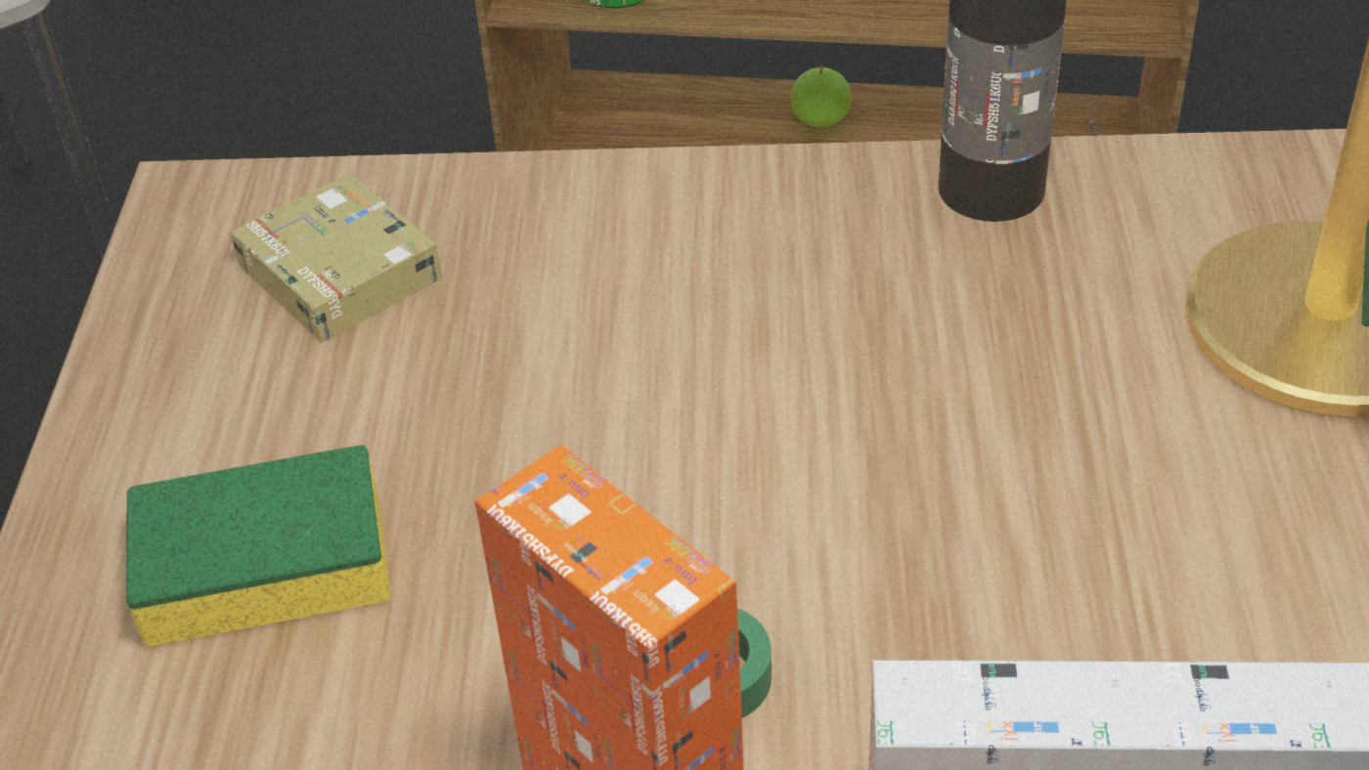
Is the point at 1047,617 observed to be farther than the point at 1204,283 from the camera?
No

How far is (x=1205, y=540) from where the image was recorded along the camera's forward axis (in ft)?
2.808

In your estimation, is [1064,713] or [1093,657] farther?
[1093,657]

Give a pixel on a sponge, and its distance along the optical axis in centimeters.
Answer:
[254,545], 83.5 centimeters

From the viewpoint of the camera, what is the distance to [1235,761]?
67.8 cm

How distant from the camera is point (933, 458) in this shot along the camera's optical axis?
0.901 metres

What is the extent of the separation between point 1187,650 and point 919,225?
313 mm

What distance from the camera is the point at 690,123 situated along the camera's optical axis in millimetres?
2144

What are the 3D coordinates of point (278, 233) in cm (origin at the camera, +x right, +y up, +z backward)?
(-22.1, 8.3, -101.0)

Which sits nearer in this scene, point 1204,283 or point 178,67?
point 1204,283

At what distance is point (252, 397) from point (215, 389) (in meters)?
0.022

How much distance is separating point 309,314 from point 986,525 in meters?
0.368

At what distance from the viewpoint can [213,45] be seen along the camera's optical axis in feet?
9.242

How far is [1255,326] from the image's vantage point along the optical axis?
93.8cm

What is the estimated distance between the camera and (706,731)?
663mm

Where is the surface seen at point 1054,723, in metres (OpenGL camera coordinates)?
(0.136, -0.125, -0.683)

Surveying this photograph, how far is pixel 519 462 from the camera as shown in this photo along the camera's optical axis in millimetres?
912

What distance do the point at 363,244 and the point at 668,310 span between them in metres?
0.168
